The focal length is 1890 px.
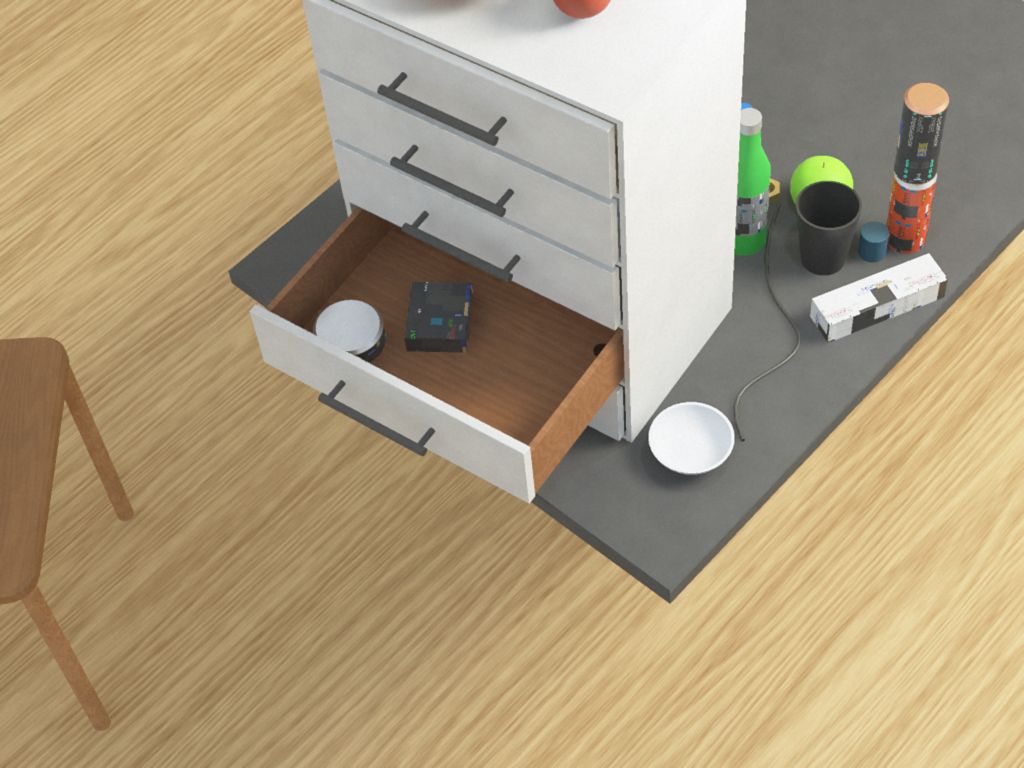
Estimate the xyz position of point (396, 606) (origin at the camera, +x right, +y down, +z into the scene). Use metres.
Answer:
(-0.184, 0.355, 3.009)

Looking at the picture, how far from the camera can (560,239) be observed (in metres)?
2.061

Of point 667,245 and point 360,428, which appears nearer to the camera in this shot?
point 667,245

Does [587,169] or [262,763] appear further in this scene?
[262,763]

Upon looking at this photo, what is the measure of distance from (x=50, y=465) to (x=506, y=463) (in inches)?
33.64

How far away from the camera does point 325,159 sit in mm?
3582

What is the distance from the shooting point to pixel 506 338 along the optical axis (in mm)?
2277

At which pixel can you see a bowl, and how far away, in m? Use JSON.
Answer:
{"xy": [691, 438], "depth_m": 2.317}

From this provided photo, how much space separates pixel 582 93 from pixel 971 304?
1.580 metres

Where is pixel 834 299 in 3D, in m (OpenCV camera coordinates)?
(0.408, -0.107, 2.384)

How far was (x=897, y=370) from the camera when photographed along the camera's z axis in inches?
126.42

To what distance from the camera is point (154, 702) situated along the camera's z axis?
2939 millimetres

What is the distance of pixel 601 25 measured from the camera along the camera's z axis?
1943mm

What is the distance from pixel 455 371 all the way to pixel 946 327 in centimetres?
129.7

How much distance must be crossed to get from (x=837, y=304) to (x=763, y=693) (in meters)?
0.761

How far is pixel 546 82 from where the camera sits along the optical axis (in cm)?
190.1

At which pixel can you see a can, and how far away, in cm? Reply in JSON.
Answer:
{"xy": [921, 133], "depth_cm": 227.9}

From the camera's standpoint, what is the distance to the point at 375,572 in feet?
10.001

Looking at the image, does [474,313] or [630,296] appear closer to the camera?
[630,296]
